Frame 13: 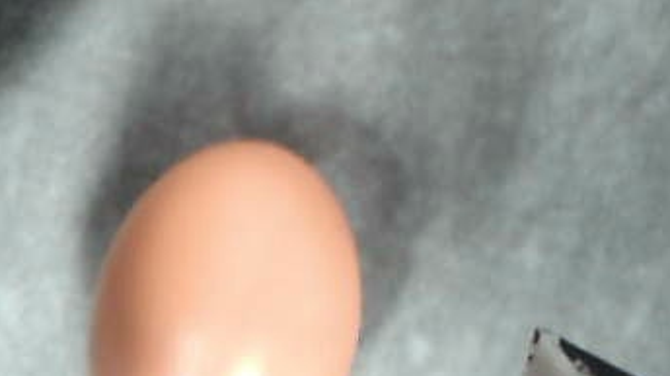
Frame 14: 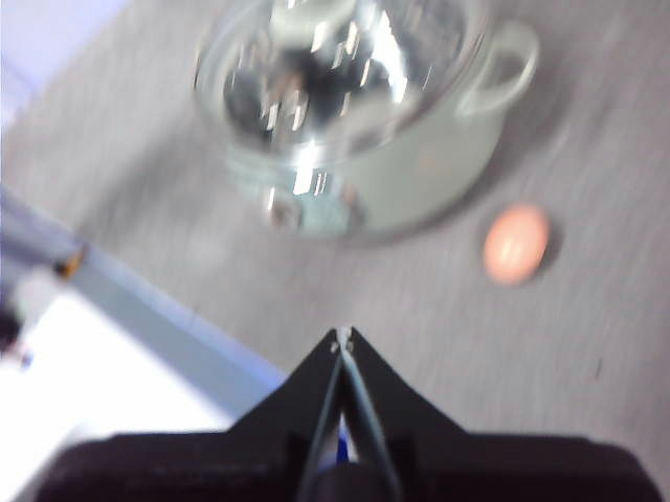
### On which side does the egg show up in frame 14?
right

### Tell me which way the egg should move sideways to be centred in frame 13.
right

